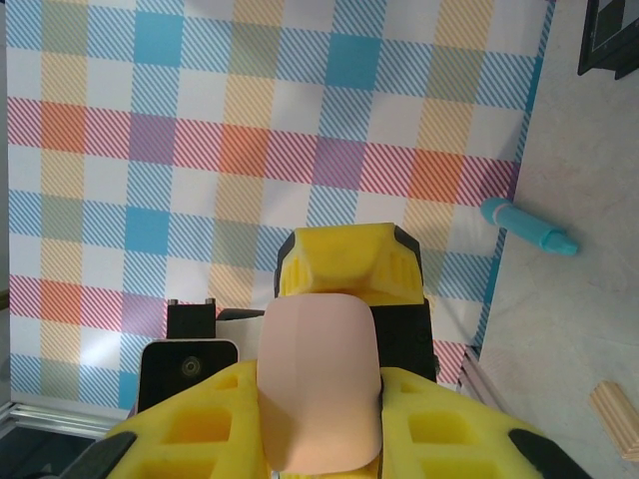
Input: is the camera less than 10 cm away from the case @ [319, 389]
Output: Yes
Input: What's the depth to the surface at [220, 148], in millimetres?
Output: Approx. 721 mm
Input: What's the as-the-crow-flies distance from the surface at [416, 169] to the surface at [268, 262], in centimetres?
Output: Approx. 32.4 cm
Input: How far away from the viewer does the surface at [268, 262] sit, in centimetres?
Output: Approx. 75.0 cm
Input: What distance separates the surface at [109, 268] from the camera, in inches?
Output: Approx. 30.7 in
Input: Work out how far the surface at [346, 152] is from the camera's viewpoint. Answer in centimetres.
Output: Approx. 70.6 cm
